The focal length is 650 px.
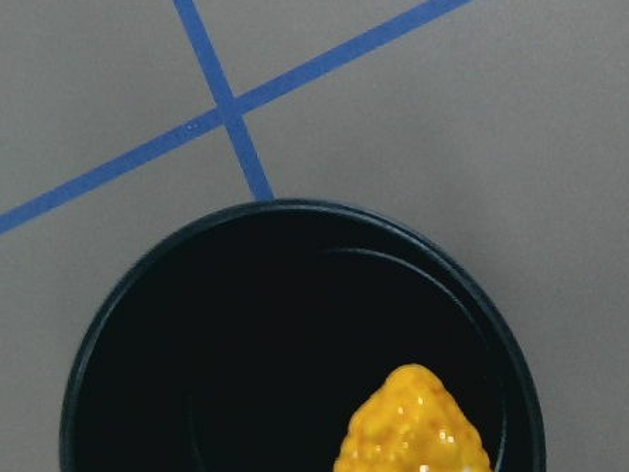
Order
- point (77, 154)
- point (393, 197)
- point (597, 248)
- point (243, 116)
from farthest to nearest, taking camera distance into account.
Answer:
point (77, 154)
point (243, 116)
point (393, 197)
point (597, 248)

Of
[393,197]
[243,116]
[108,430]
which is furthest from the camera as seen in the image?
[243,116]

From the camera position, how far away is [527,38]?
30.3cm

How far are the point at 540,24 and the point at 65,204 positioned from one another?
0.259m

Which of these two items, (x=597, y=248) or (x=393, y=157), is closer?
(x=597, y=248)

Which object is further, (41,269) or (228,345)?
(41,269)

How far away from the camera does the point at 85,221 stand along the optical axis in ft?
1.162

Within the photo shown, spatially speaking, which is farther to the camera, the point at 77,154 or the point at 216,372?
the point at 77,154

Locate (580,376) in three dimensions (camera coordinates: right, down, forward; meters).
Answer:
(0.118, 0.063, 0.283)

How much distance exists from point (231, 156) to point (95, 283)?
0.323 ft

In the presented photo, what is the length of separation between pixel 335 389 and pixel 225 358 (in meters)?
0.055

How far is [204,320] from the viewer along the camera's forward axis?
30.6 cm

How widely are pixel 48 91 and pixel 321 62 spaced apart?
6.08 inches

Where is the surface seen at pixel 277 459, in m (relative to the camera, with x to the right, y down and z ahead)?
(-0.017, 0.104, 0.303)

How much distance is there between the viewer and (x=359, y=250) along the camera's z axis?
0.301 meters

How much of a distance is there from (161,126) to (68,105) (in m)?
0.058

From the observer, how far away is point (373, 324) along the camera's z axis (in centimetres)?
29.9

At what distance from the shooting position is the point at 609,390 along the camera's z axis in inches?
10.97

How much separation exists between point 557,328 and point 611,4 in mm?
150

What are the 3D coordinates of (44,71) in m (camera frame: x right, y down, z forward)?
(-0.148, -0.091, 0.370)

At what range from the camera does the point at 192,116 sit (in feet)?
1.128

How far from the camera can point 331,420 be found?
300 mm

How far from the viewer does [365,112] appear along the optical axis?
12.59 inches
